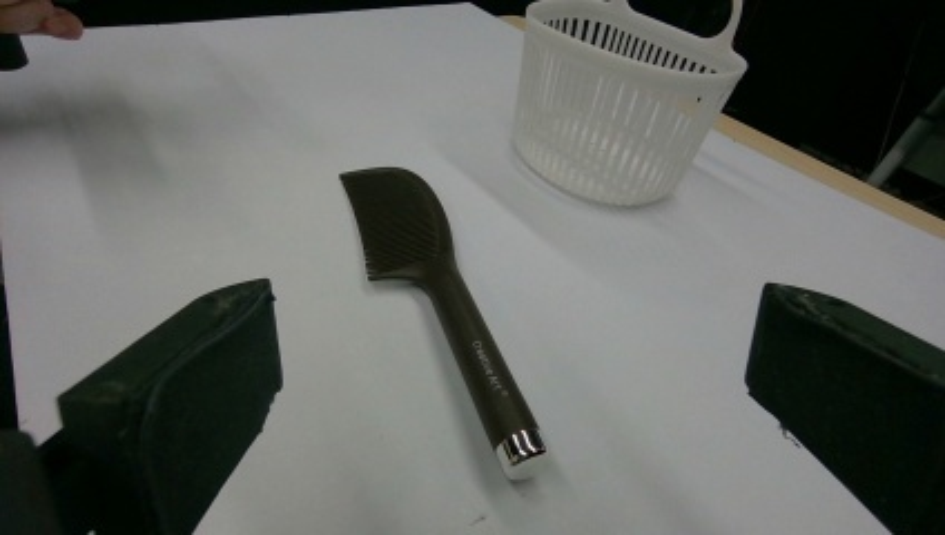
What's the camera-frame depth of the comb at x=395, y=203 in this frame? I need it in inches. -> 11.4 in
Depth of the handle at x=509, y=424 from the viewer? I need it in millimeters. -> 174 mm
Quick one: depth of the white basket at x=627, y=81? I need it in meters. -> 0.262 m
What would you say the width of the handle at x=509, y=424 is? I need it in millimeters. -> 18 mm
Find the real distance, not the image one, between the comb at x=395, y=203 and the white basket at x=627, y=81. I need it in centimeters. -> 14.7 cm
